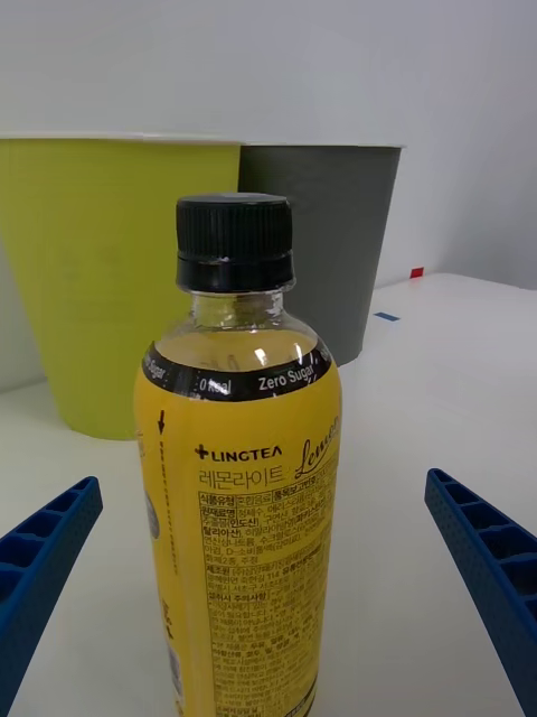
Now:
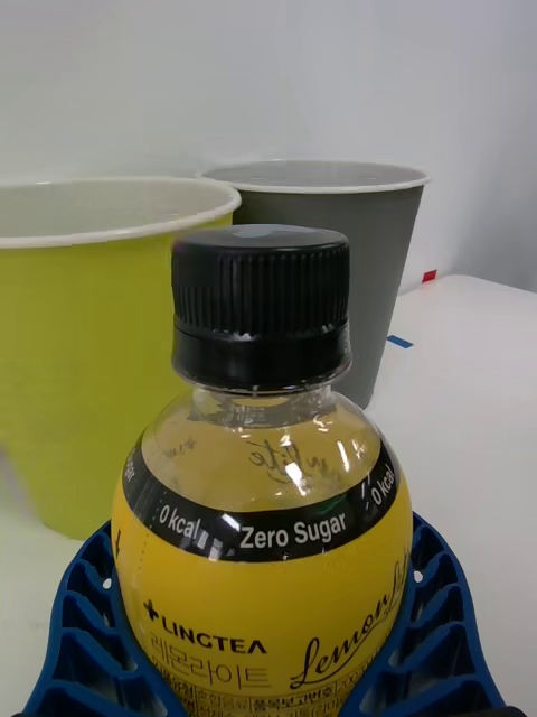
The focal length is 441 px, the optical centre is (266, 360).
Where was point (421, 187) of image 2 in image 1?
[398, 150]
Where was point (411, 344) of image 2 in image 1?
[397, 318]
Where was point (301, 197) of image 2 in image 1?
[295, 151]
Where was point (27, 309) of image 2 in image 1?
[78, 198]
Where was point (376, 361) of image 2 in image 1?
[362, 312]
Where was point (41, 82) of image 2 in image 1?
[86, 62]
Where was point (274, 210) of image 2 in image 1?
[273, 162]
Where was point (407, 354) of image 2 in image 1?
[393, 326]
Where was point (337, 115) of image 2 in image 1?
[329, 114]
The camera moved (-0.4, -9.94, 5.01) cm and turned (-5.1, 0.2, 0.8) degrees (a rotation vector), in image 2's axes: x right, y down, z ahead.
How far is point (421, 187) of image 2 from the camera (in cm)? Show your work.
Same point in image 1: (398, 150)
Lens distortion: small
With the camera's turn undone = (398, 150) rotated by (5.1, -0.2, -0.8) degrees = (399, 98)
Shift in y = 98 − 187 = -89 px
Pixels from centre = 98 − 360 = -262 px
Depth = (focal length × move down − pixels from centre × move ahead) / shift = (441 × (-9.94) − (-262) × 5.01) / (-89) = (-4383.54 − (-1312.62)) / (-89) = -3070.92 / (-89) = 34.5 cm
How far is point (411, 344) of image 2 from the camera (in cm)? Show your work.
Same point in image 1: (397, 318)
Lens distortion: small
With the camera's turn undone = (397, 318) rotated by (5.1, -0.2, -0.8) degrees = (396, 276)
Shift in y = 276 − 344 = -68 px
Pixels from centre = 276 − 360 = -84 px
Depth = (focal length × move down − pixels from centre × move ahead) / shift = (441 × (-9.94) − (-84) × 5.01) / (-68) = (-4383.54 − (-420.84)) / (-68) = -3962.7 / (-68) = 58.3 cm
